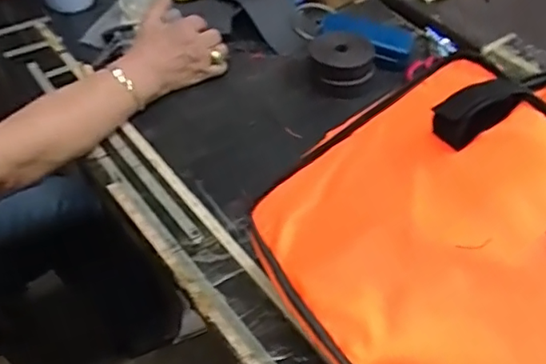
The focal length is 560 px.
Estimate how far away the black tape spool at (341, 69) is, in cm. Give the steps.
Edge pixels: (309, 58), (375, 58)
Physical size ≈ 9.9 cm
Apparent size = 375 − 309 = 66 px
Distance from the camera = focal length × physical size ÷ apparent size = 560 × 9.9 ÷ 66 = 84.0 cm
